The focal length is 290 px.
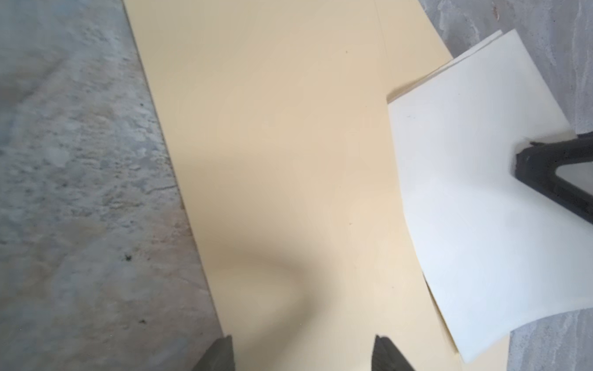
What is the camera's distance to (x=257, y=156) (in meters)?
0.109

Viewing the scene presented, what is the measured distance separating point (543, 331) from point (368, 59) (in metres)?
0.216

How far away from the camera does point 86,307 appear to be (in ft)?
0.270

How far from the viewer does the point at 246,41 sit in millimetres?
110

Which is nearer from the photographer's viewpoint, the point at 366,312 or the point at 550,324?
the point at 366,312

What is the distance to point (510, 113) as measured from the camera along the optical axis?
0.142 meters

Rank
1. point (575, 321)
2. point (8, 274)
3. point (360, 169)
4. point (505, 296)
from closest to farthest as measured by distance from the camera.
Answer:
point (8, 274), point (360, 169), point (505, 296), point (575, 321)

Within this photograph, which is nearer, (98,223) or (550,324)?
(98,223)

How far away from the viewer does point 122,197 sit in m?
0.088

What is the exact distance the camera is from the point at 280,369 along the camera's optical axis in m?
0.108

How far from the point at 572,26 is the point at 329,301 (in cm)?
33.1

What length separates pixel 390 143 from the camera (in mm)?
140

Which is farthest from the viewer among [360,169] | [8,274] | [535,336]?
[535,336]

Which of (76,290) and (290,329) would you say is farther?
(290,329)

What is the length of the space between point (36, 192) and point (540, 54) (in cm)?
31.7

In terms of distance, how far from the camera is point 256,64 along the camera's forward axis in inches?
4.36

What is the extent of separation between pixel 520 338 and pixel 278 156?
0.199 m

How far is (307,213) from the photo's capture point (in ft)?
0.383

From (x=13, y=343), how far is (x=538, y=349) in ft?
0.903

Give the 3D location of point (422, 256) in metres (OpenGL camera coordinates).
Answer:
(0.063, -0.034, -0.146)

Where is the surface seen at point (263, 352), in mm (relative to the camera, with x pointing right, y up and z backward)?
(-12, -55, -105)

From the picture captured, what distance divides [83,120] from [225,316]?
0.070 metres

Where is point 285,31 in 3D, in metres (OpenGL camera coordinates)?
(-0.005, 0.057, -0.118)
